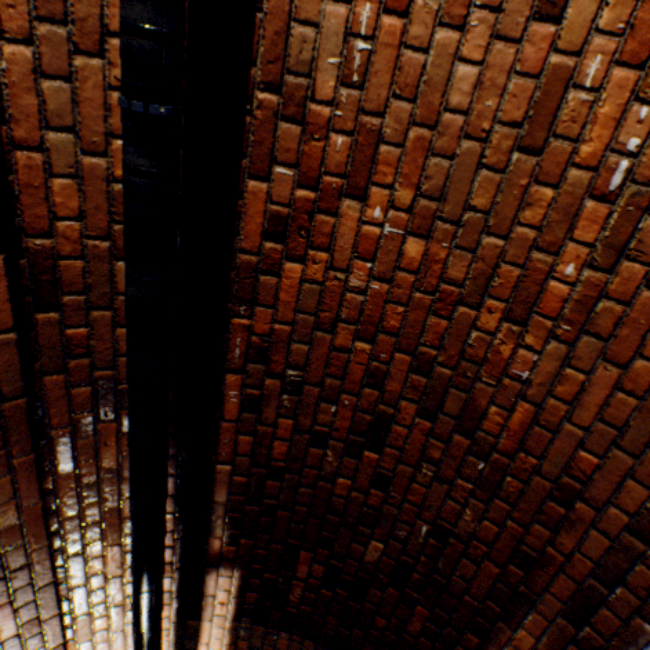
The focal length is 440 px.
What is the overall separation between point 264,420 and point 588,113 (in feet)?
6.27

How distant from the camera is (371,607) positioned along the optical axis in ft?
9.59

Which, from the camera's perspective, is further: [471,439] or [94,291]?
[471,439]

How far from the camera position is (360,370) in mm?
2081

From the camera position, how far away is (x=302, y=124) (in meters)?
1.53

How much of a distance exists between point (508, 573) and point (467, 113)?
2136mm

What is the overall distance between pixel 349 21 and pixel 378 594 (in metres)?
3.00

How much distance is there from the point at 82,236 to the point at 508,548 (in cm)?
232

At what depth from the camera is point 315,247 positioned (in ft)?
5.87

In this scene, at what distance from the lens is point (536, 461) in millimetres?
1933

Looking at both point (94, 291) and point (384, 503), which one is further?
point (384, 503)

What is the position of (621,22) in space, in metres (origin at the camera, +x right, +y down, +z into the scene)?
(0.88, -0.89, 1.18)

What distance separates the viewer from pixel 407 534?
2.50 meters

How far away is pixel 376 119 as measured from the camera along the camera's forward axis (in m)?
1.50

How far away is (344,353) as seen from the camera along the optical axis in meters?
2.05

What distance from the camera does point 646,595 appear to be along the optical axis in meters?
1.80

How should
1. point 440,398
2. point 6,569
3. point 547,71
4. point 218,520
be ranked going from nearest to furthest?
point 547,71 < point 440,398 < point 6,569 < point 218,520

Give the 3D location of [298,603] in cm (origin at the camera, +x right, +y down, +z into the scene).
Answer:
(-16, 183, 316)

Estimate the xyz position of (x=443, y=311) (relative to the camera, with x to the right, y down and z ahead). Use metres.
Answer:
(0.50, -0.06, 1.82)

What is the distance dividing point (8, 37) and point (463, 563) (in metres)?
2.88

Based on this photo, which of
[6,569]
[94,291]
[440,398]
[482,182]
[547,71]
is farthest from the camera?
[6,569]

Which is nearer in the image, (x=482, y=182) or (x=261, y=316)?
(x=482, y=182)

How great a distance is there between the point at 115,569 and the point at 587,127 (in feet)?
10.8
